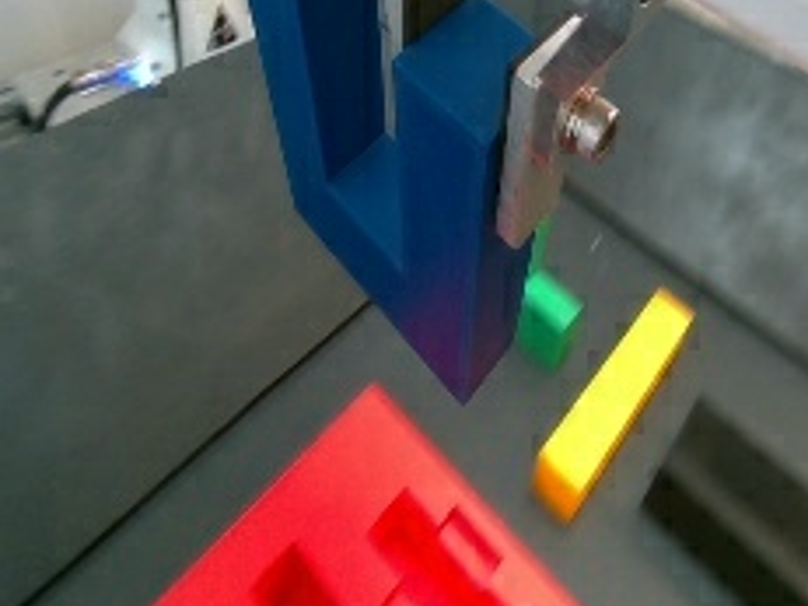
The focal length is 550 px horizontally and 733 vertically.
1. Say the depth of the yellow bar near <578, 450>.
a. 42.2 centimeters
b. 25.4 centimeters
a. 42.2 centimeters
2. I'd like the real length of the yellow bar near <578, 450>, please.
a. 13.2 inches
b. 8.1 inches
b. 8.1 inches
